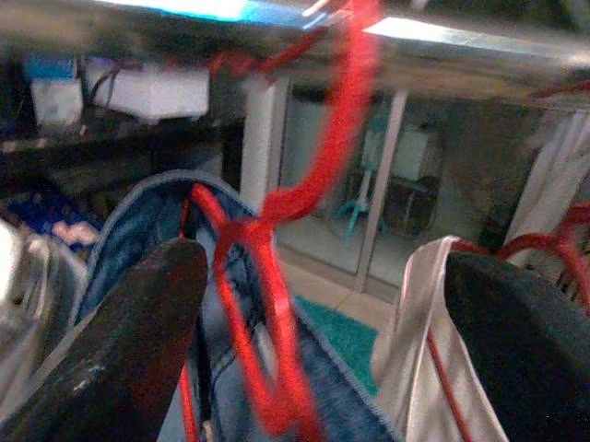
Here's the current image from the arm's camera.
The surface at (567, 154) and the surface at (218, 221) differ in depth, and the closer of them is the surface at (218, 221).
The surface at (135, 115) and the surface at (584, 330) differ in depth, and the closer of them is the surface at (584, 330).
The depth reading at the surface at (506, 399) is seven centimetres.
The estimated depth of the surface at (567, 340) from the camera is six centimetres.
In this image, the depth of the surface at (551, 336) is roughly six centimetres.
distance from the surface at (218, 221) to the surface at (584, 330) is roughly fourteen centimetres
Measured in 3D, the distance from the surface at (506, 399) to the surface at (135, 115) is one hundred one centimetres.
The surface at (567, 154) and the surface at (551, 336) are one hundred fourteen centimetres apart.
